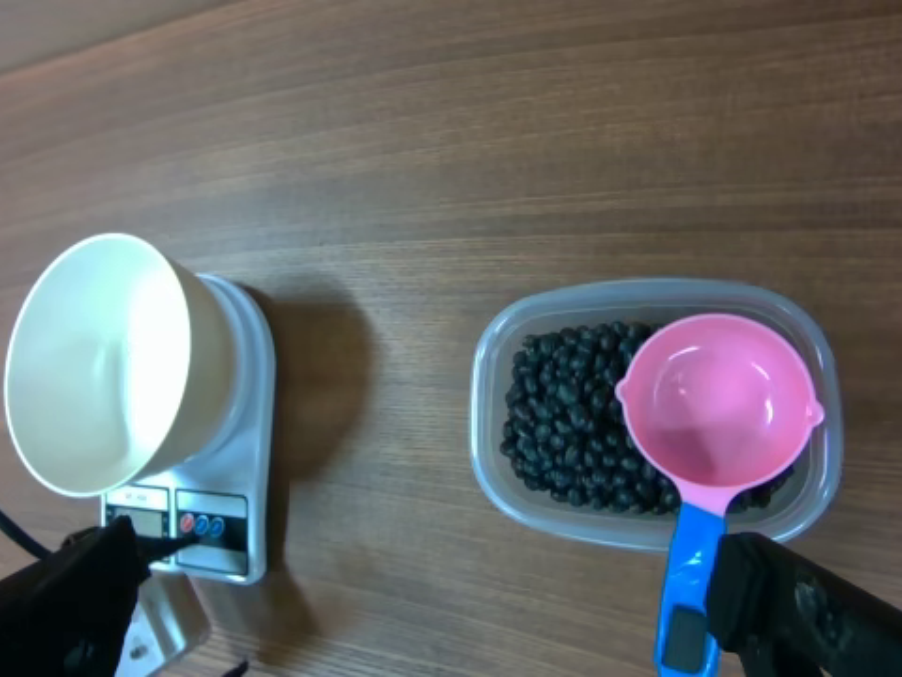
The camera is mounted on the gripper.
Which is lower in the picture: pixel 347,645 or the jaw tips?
In the picture, pixel 347,645 appears lower than the jaw tips.
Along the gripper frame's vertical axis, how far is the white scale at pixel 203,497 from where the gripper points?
The up/down offset of the white scale at pixel 203,497 from the tool axis, in the gripper frame, is 8in down.
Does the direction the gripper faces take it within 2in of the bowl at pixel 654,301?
no
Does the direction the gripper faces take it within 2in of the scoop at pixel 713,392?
no
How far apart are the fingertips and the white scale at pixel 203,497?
The distance separating the white scale at pixel 203,497 from the fingertips is 15in.
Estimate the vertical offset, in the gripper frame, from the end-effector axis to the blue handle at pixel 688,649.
The gripper's vertical error to the blue handle at pixel 688,649, expressed in its own frame, is 6in down.
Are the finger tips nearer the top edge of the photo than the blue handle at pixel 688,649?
Yes.
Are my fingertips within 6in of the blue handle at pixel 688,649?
no
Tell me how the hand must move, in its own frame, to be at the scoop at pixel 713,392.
The hand-frame displacement from the fingertips to the scoop at pixel 713,392 is 5in right, 3in down and 7in forward.
